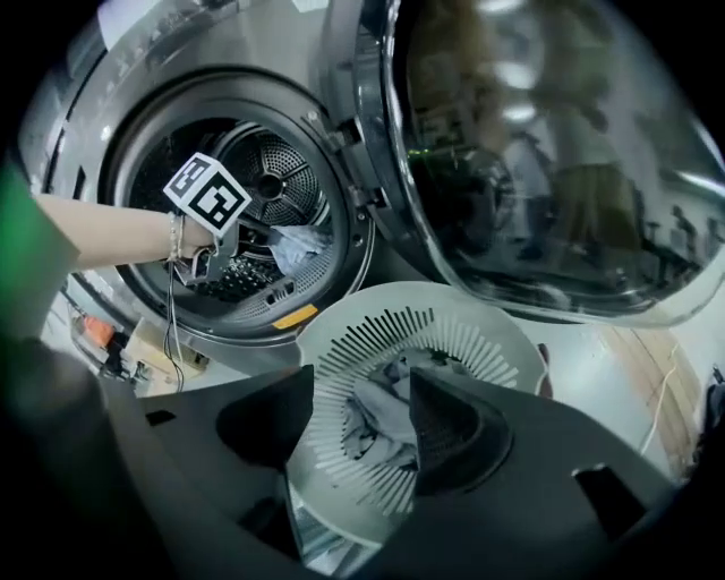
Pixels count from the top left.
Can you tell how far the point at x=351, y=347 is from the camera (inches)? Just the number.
14.1
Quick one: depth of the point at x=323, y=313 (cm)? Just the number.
28.4
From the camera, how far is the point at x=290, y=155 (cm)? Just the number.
48.6
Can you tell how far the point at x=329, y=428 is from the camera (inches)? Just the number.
10.7
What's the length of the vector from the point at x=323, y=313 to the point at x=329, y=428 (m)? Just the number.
0.230
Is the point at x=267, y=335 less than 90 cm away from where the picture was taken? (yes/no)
yes
